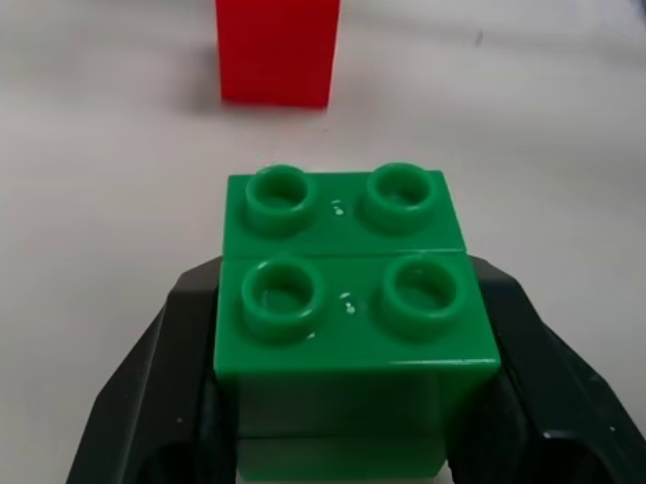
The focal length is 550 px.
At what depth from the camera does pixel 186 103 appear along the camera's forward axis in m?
0.163

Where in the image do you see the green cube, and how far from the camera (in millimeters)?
(348, 323), 68 millimeters

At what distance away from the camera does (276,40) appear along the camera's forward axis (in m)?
0.152

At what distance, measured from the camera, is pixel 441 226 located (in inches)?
3.11

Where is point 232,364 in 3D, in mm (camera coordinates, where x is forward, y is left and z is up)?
(64, 11, -15)

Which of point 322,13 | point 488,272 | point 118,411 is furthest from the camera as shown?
point 322,13

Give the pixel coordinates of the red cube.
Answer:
(279,29)

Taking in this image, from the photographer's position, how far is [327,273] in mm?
73

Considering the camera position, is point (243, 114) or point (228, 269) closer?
point (228, 269)

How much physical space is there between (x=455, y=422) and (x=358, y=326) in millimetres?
20

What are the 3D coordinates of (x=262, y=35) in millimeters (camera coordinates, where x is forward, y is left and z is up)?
(151, 17, 58)

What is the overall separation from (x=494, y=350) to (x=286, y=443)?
0.103 ft

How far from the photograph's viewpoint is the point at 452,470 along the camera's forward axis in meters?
0.080

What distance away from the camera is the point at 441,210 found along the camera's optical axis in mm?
81

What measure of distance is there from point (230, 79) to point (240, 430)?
116mm

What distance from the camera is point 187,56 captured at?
0.581 ft

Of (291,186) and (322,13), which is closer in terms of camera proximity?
(291,186)

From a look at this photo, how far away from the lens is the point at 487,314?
76mm

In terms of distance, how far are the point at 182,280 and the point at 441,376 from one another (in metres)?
0.039
